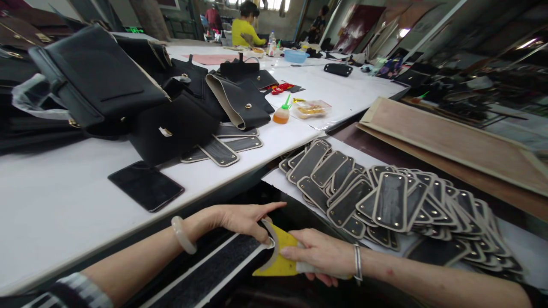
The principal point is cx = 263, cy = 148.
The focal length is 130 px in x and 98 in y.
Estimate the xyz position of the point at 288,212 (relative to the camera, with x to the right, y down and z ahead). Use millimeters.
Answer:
(152, 508, 795)

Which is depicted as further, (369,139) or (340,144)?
(369,139)

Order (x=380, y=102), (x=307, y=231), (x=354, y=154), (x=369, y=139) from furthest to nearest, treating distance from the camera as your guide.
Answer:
(x=380, y=102) → (x=369, y=139) → (x=354, y=154) → (x=307, y=231)

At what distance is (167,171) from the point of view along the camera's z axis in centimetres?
32.7

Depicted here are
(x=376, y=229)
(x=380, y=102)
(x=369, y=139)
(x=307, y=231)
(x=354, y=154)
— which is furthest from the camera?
(x=380, y=102)

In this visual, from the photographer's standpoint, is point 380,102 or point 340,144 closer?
point 340,144

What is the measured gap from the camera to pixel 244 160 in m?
0.382

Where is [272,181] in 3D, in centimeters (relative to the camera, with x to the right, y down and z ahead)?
(3.1, 14.6, 44.4)

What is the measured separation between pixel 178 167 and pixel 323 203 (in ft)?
1.406

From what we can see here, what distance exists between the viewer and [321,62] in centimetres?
145.2

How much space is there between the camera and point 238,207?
0.245 metres

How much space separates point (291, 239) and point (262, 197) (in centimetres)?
82.8

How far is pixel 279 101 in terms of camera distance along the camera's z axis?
673mm

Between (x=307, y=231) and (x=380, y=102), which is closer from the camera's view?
(x=307, y=231)

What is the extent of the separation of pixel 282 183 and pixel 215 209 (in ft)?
0.839

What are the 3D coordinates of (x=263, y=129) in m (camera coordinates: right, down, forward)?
(0.002, -0.095, 0.498)

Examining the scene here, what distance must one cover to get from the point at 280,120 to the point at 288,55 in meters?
1.321

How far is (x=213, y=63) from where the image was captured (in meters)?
0.943

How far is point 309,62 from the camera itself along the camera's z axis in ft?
4.441

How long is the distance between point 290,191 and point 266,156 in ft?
0.551

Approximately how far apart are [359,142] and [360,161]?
0.175 meters

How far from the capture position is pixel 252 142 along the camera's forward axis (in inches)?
17.28

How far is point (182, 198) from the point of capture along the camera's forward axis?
0.958ft
